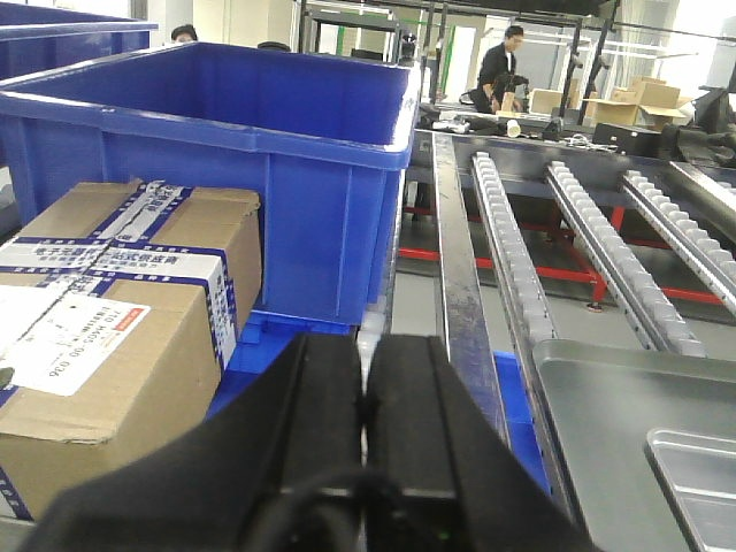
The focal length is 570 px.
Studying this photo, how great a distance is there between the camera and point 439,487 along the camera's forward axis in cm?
7.2

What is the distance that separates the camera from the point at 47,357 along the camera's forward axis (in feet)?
0.966

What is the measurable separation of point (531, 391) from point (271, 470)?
428 mm

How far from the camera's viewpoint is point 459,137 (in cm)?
113.5

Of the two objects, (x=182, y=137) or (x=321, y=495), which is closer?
(x=321, y=495)

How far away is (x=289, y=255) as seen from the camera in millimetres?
480

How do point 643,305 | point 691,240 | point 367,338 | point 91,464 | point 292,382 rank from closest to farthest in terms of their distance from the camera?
point 292,382 < point 91,464 < point 367,338 < point 643,305 < point 691,240

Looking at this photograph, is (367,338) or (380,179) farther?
(367,338)

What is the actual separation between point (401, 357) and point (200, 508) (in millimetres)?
51

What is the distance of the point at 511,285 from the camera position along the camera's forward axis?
64.3cm

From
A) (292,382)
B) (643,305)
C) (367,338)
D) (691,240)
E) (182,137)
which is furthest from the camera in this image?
(691,240)

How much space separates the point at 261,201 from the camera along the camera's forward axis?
1.518 ft

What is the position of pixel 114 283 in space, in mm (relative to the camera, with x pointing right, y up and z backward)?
(-151, -20, -361)

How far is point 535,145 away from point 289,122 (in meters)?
0.493

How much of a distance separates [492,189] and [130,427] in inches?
31.32

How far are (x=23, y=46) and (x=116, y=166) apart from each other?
16.63 inches

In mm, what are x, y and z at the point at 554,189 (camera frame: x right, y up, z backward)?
(357, 110, -1025)

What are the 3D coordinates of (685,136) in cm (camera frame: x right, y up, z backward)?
(68.0, 23.6, -118.3)

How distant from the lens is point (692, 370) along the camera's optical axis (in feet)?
1.550

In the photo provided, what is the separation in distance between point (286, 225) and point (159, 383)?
0.199 metres

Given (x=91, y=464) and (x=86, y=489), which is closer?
(x=86, y=489)

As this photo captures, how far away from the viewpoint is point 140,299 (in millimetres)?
344

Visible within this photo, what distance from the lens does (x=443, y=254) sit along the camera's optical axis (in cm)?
64.0
